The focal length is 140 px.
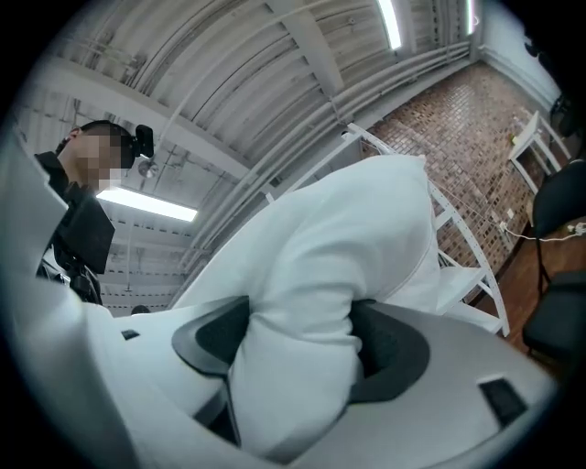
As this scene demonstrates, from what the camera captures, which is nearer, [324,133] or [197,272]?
[324,133]

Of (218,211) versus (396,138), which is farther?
(218,211)

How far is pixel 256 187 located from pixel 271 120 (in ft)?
3.045

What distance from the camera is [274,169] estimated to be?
171.7 centimetres

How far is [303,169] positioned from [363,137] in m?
1.115

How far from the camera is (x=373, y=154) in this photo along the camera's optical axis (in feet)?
4.737

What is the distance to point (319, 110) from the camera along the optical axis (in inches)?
50.86

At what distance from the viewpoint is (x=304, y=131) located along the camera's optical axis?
1829 mm

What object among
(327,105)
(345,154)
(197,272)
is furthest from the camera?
(197,272)

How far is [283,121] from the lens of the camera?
160.0cm

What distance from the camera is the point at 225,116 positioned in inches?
48.60

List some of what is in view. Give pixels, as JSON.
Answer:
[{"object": "cushion", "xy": [320, 303]}]

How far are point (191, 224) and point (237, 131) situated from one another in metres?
1.852

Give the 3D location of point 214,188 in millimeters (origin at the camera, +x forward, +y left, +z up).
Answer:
(1942, 1243, 660)

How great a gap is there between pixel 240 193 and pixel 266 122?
1.064m

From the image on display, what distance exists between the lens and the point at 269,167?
172.2 cm

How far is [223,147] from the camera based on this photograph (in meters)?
1.374

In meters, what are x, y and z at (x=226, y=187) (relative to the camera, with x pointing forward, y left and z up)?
(2.049, 1.090, 0.695)
